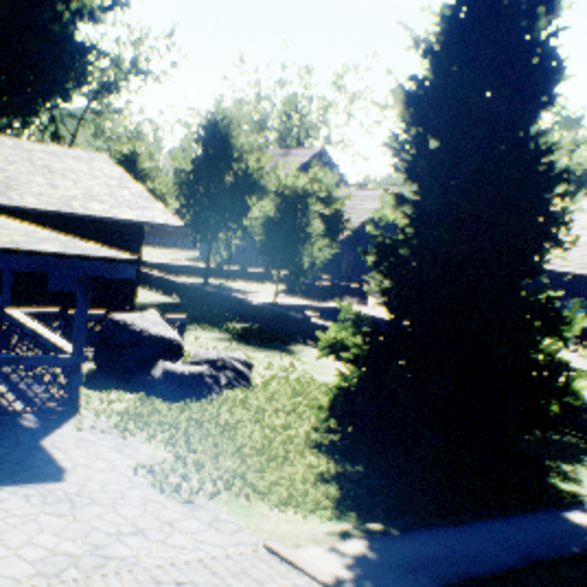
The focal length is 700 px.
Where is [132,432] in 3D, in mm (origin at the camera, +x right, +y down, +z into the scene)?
(-2813, 2415, 11669)

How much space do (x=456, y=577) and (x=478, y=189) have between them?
7237 millimetres

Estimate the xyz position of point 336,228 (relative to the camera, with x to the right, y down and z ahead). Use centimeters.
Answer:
(242, -399, 4644)

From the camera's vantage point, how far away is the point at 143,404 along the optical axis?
1350 cm

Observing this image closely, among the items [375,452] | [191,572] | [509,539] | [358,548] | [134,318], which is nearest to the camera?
[191,572]

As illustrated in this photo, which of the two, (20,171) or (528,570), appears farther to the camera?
(20,171)

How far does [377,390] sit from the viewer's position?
43.7 feet

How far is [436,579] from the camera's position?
8102 millimetres

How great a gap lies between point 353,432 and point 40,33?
1927 inches

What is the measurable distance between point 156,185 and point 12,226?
2744cm

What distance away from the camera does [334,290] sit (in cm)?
4431

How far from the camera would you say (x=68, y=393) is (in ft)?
40.0

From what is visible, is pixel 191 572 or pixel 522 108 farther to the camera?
pixel 522 108

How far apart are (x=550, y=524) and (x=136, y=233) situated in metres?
15.9

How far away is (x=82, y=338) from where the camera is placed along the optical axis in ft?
39.7

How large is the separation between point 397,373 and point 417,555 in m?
4.08

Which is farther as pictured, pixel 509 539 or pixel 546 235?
pixel 546 235

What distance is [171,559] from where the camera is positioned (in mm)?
7558

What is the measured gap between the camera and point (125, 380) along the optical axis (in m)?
15.2

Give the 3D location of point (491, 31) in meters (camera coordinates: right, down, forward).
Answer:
(3.50, -4.74, 13.97)

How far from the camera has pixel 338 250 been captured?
49.5 meters

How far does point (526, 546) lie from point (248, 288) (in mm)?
34230

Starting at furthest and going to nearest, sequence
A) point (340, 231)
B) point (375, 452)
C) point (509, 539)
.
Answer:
point (340, 231) → point (375, 452) → point (509, 539)
